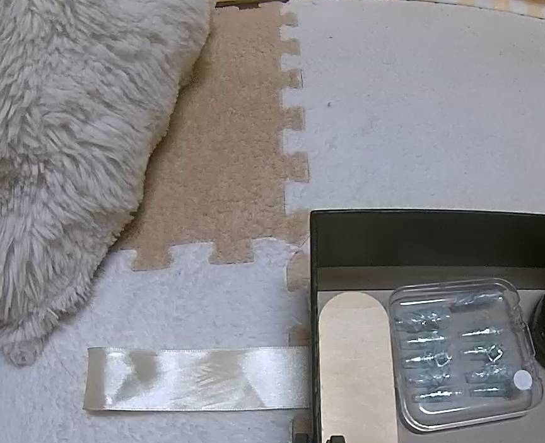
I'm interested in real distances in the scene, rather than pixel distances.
Estimate the distance that separates pixel column 94, row 93 and pixel column 371, row 4. Reply in plain English.
=> I'd say 0.304 meters.
Please identify which of pixel column 199, row 83 and pixel column 371, row 4 is nearest the camera. Reply in plain English.
=> Pixel column 199, row 83 is in front.
Between pixel column 453, row 160 and pixel column 31, row 303, which is further from where the shot was taken? Reply in plain English.
=> I think pixel column 453, row 160.
In terms of depth, which comes first from the camera: pixel column 453, row 360 or pixel column 94, row 332? Reply in plain English.
=> Pixel column 453, row 360, I think.
What distance is pixel column 94, row 93 from the camera at? Reply in plain English.
=> Somewhere near 0.229 meters.
